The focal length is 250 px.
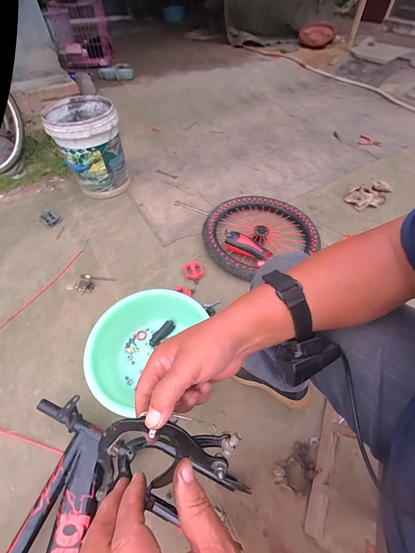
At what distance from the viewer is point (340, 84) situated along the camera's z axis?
1.73m

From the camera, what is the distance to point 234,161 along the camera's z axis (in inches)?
58.67

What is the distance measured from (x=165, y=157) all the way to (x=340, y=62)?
4.442 ft

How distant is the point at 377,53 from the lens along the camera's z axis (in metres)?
1.52

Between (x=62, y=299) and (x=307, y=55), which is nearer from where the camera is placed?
(x=62, y=299)

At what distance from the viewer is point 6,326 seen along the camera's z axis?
842mm

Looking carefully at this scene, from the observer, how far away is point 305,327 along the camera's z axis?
0.27 m

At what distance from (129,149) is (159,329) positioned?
139.4 centimetres

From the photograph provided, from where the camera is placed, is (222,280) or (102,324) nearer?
(102,324)

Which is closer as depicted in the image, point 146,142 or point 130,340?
point 130,340

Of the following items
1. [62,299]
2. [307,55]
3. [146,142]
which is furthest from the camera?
[307,55]

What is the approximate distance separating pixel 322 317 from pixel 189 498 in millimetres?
201

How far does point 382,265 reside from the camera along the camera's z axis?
25.6cm

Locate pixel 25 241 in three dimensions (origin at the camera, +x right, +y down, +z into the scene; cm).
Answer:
(-79.2, -15.1, 108.5)

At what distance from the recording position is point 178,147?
1.69 metres

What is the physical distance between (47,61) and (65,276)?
4.602 ft

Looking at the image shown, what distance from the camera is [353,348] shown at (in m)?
0.31

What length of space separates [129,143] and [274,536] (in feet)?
6.55

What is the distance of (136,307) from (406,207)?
125.8 centimetres

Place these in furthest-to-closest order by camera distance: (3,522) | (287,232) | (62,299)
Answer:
1. (287,232)
2. (62,299)
3. (3,522)

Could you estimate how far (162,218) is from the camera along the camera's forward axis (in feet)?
3.96

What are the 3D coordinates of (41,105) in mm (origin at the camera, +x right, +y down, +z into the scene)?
(-1004, -1033, 1504)

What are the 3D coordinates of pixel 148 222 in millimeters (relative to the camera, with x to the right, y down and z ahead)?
(-278, -257, 1183)
